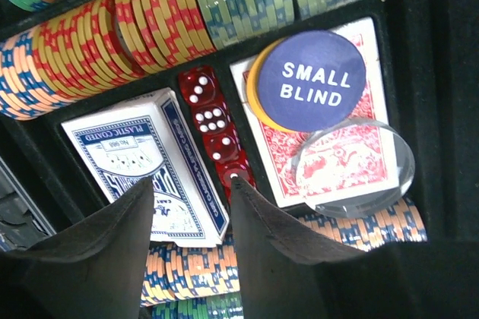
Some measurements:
The red deck at pixel (370, 53) — left of the gripper or not?
No

Compared with the jaws, is the chip rows at pixel (101, 53) on the left or the right?
Left

How far to the left or right of where the gripper is pointing is the blue card deck at pixel (146, 159)? Measure in m.
Left by 0.023 metres

How far away is the SMALL BLIND button at pixel (312, 80) from the hand's fingertips? Measure in m.
About 0.071 metres

